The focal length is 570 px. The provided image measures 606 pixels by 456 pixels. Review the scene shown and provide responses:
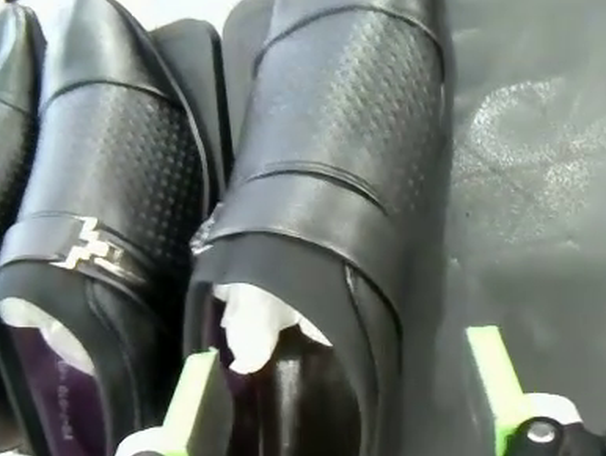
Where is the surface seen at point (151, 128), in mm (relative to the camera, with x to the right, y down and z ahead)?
(-71, -46, 259)

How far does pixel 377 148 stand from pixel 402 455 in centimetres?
14.4

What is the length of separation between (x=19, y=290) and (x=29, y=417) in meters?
0.072

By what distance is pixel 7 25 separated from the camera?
0.314 metres

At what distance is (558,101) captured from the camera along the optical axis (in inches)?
8.48

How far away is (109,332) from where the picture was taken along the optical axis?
0.702 feet

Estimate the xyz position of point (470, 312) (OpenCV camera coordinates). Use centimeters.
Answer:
(7.1, 3.6, 23.3)

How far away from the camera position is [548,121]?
8.56 inches

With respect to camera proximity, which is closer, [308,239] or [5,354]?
[308,239]

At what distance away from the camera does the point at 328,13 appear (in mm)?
211

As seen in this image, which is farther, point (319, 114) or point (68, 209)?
point (68, 209)

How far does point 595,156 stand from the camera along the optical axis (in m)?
0.210

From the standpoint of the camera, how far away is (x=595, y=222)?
21.1 cm

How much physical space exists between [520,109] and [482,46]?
0.032 m

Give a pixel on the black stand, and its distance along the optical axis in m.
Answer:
(567, 206), 0.216 m

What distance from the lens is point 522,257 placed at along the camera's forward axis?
8.83 inches

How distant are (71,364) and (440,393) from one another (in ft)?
0.574

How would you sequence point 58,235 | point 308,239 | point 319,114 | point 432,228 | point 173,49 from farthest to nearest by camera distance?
point 173,49 > point 432,228 > point 58,235 > point 319,114 > point 308,239
